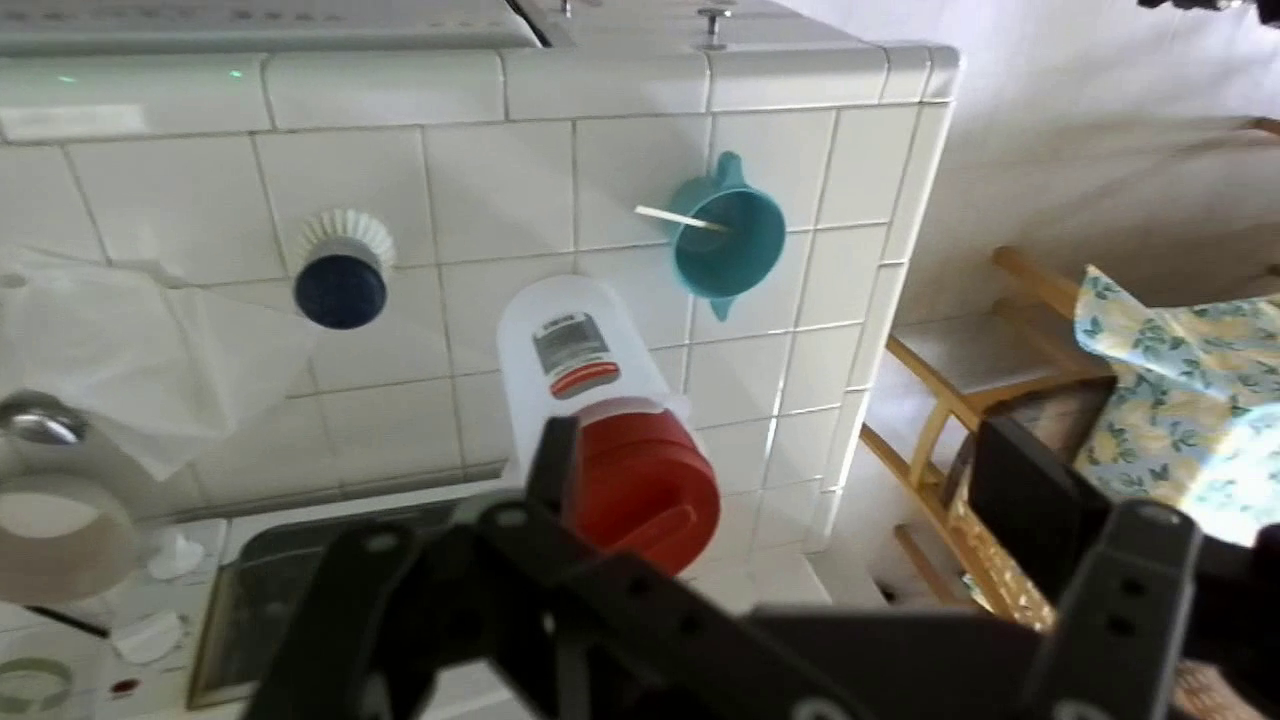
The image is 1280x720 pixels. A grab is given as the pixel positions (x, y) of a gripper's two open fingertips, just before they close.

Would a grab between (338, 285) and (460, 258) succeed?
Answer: No

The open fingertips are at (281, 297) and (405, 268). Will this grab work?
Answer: Yes

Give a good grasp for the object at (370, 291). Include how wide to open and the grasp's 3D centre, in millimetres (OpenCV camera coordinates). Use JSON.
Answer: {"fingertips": [[282, 263], [401, 282]], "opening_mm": 80, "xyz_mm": [-215, -64, 526]}

